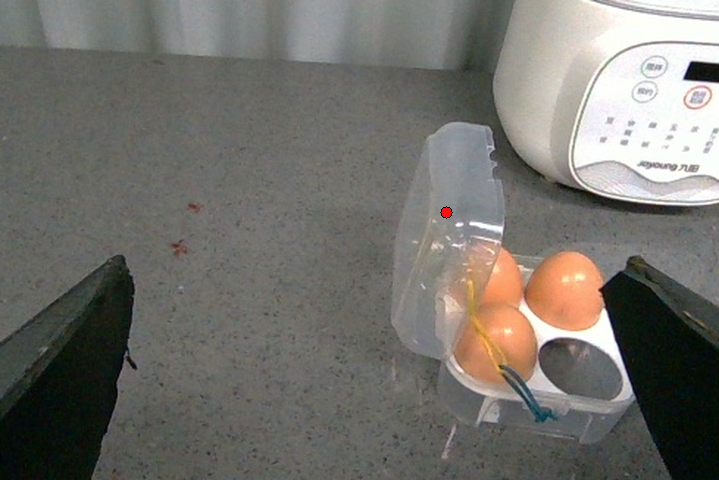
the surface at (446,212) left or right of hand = right
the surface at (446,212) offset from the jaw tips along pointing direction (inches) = 5.0
